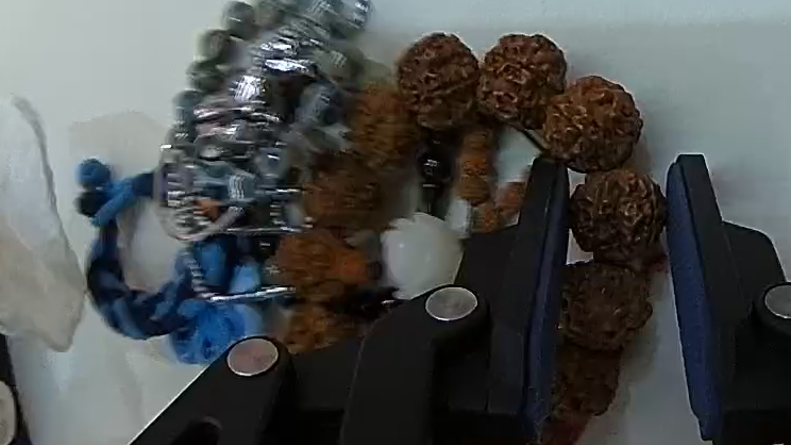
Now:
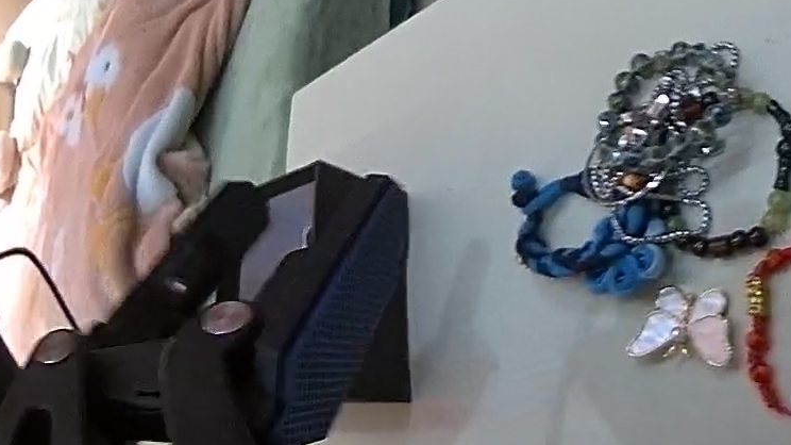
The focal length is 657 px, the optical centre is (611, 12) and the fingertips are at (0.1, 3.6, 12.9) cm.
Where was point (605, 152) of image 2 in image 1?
[178, 159]
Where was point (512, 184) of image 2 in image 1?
[82, 179]
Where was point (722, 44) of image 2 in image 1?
out of view
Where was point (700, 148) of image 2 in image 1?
[301, 158]
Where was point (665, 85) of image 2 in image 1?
[265, 52]
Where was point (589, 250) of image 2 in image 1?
[166, 302]
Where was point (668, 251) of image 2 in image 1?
[270, 311]
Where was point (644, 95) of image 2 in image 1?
[241, 66]
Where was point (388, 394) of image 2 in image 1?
out of view
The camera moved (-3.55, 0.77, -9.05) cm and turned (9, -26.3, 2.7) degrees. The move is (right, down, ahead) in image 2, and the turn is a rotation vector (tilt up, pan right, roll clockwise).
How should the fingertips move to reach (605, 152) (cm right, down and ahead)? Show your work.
Same point in image 1: (178, 159)
Lens distortion: too large to triangulate
Estimated depth ≈ 25.8 cm
Right of the camera = (x - centre x) * depth / focal length = (605 - 611) * 25.8 / 657 = -0.2 cm
Down from the camera = (y - centre y) * depth / focal length = (152 - 12) * 25.8 / 657 = 5.5 cm
From the fingertips = (right, down, depth) - fingertips = (-0.2, 5.5, 25.8) - (0.1, 3.6, 12.9) = (-0.3, 1.9, 12.9) cm
Between the fingers? no
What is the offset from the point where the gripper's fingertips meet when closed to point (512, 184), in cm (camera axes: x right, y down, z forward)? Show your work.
Same point in image 1: (82, 179)
Lens distortion: too large to triangulate
Estimated depth ≈ 28.1 cm
Right of the camera ≈ -4.4 cm
Down from the camera ≈ 7.6 cm
From the fingertips = (right, down, depth) - fingertips = (-4.4, 7.6, 28.1) - (0.1, 3.6, 12.9) = (-4.5, 4.0, 15.2) cm
Between the fingers? no
